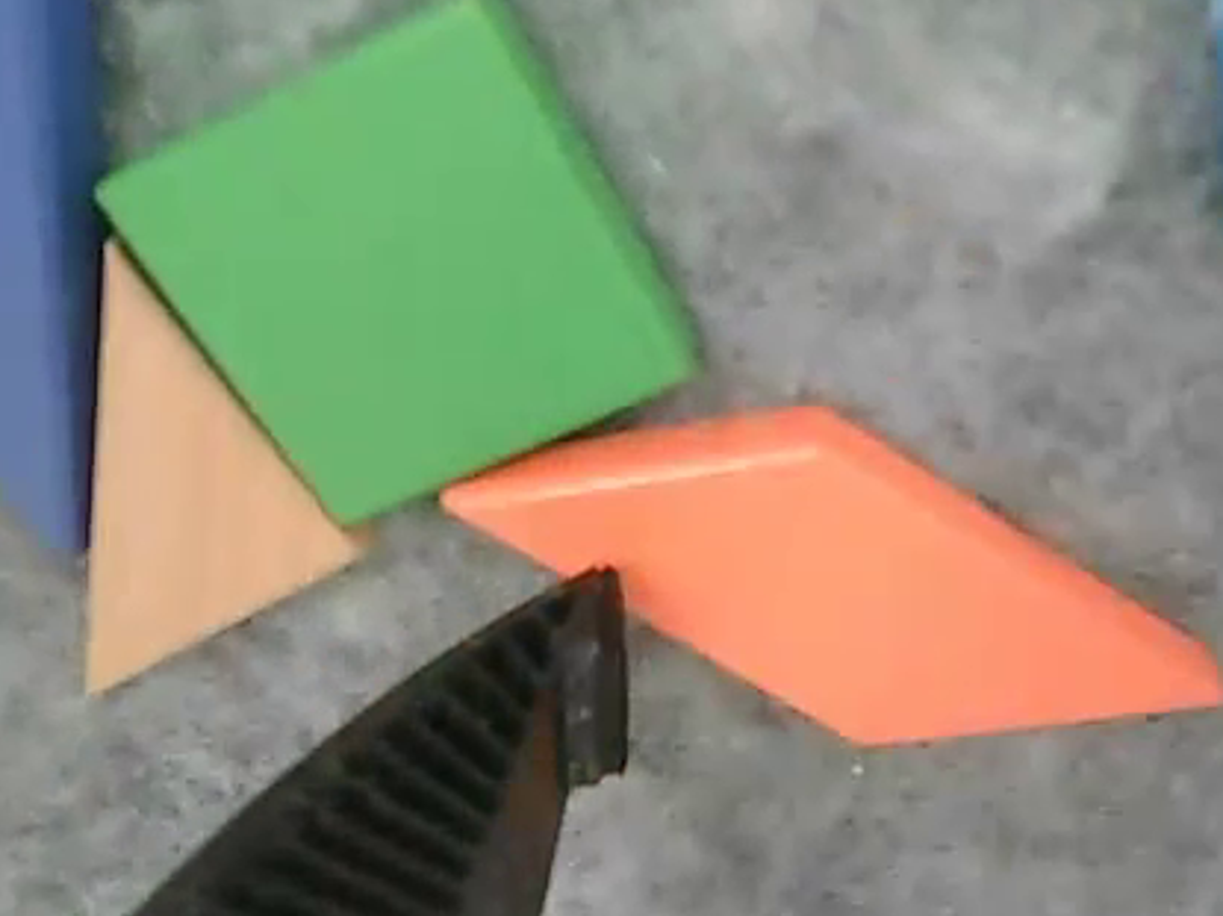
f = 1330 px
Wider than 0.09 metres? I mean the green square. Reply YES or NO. NO.
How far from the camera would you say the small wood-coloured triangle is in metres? ~0.119 metres.
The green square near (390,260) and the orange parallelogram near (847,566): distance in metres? ~0.049 metres.
